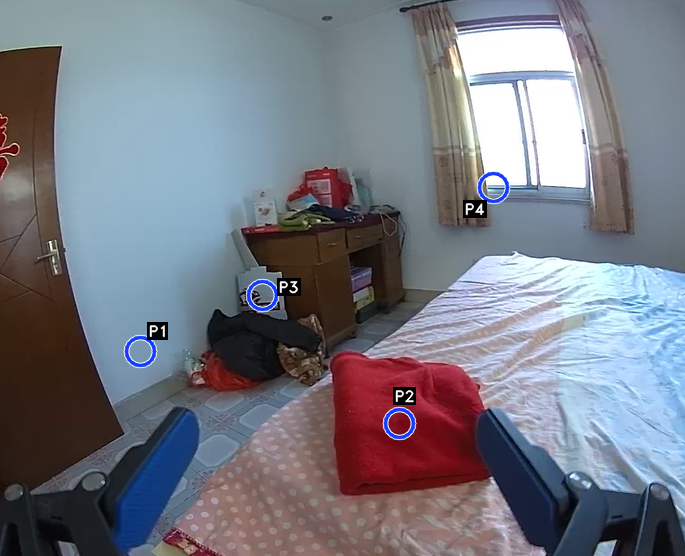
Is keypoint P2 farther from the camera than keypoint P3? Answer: No.
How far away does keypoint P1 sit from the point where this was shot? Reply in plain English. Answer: The depth is 1.57m.
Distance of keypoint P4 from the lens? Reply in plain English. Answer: Close to 2.32m.
